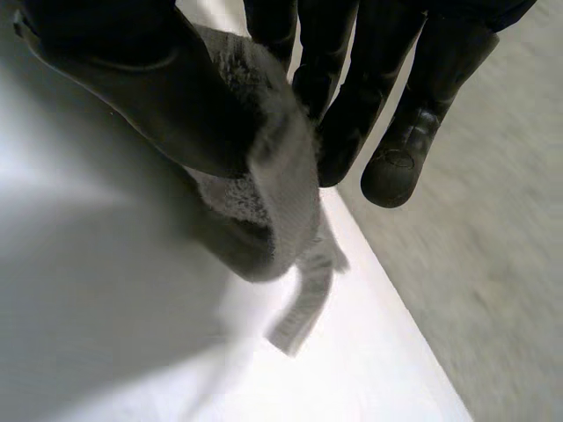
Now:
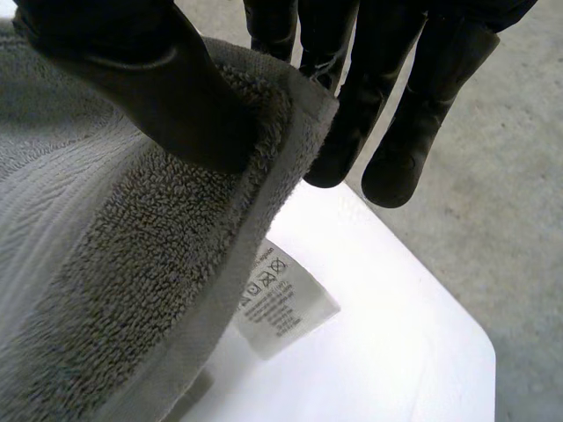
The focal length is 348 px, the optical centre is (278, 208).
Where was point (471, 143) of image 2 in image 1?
[516, 230]
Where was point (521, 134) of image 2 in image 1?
out of view
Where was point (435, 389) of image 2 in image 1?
out of view
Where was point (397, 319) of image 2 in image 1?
[430, 408]
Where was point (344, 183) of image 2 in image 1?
[365, 240]
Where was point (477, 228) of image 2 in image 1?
[505, 324]
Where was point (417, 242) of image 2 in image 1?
[432, 325]
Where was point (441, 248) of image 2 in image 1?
[459, 339]
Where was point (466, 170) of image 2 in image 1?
[506, 257]
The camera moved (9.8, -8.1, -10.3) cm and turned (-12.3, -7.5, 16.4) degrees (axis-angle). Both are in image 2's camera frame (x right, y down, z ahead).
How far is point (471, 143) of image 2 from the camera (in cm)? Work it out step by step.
In image 1: (516, 230)
Lens distortion: small
Without the rotation = (516, 230) rotated by (12.3, 7.5, -16.4) degrees = (584, 68)
Shift in x = 584 - 471 = 113 px
Pixels from centre = 584 - 278 = 306 px
Depth = (focal length * move right - pixels from centre * move ahead) / shift = (348 * 9.8 - 306 * (-10.3)) / 113 = (3410.4 - (-3151.8)) / 113 = 6562.2 / 113 = 58.1 cm
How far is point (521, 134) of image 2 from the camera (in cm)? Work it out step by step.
In image 1: out of view, so can't triangulate
Estimated depth: about 53.5 cm
